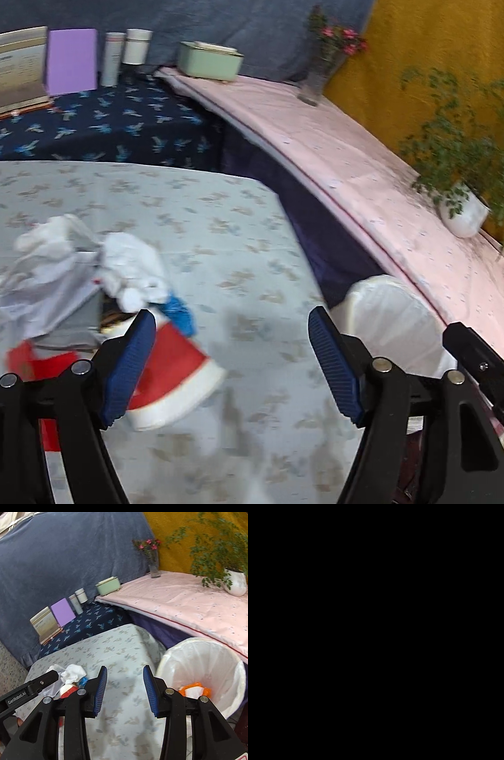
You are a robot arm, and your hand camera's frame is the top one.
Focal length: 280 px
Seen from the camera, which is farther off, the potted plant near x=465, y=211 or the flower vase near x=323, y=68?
The flower vase.
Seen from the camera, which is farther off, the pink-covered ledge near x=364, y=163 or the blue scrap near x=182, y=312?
The pink-covered ledge.
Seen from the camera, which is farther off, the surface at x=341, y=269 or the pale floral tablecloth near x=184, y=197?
The surface at x=341, y=269.
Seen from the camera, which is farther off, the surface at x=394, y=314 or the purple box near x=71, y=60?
The purple box near x=71, y=60.
